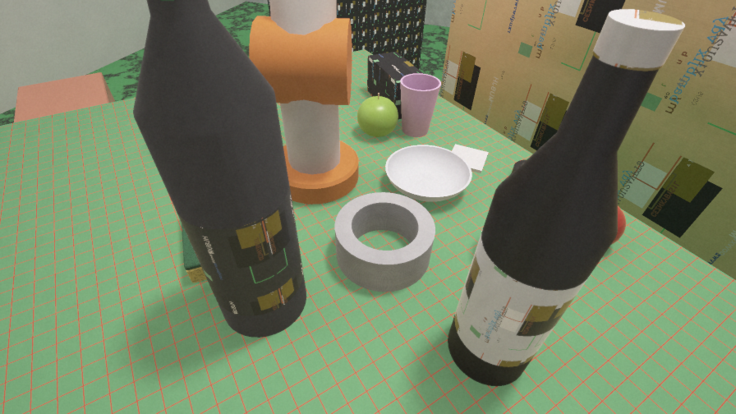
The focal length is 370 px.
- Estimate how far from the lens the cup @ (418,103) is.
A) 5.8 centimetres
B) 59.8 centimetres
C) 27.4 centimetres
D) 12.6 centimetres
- B
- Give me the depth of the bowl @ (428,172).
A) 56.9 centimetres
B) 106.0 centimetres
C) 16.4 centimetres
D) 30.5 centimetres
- A
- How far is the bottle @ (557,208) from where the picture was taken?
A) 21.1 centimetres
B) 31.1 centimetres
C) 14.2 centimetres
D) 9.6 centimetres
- A
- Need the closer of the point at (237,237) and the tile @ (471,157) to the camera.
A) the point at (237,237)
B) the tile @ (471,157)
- A
